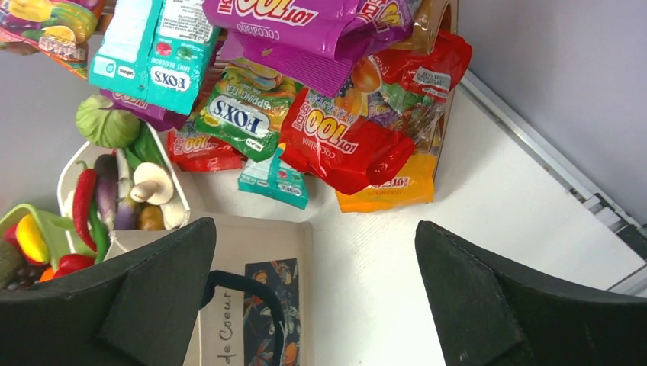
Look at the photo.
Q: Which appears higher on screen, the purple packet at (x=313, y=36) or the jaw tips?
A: the purple packet at (x=313, y=36)
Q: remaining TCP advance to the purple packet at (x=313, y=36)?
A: 3.6 inches
